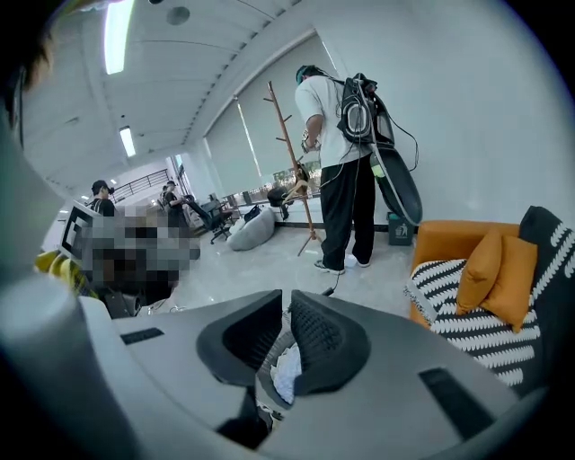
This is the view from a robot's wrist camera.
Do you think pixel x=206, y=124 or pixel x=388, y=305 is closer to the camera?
Pixel x=388, y=305.
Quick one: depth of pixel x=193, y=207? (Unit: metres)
Around 2.15 meters.
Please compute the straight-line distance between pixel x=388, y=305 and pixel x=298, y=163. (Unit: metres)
Around 1.30 meters.
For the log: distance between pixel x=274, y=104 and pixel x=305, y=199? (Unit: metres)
Around 0.94 meters.
